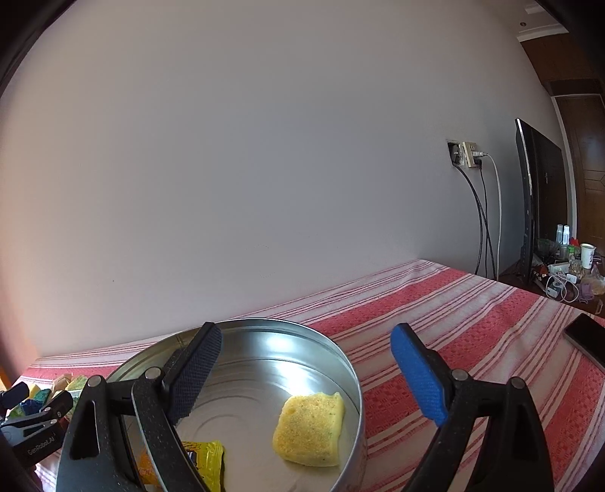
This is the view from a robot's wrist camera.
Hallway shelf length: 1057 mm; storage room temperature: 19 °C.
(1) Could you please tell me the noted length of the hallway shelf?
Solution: The hallway shelf's noted length is 1057 mm.
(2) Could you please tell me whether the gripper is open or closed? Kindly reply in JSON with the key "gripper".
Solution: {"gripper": "open"}
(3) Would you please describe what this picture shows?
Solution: A robot gripper's fingers reach over a table with a round metal pan containing a sponge and a shiny wrapped packet, with a plain wall and a television behind.
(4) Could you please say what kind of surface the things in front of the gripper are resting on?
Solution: They are on a table covered with a red and white striped cloth.
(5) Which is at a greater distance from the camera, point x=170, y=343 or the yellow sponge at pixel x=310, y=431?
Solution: point x=170, y=343
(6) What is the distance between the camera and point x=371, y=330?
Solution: roughly 31.7 cm
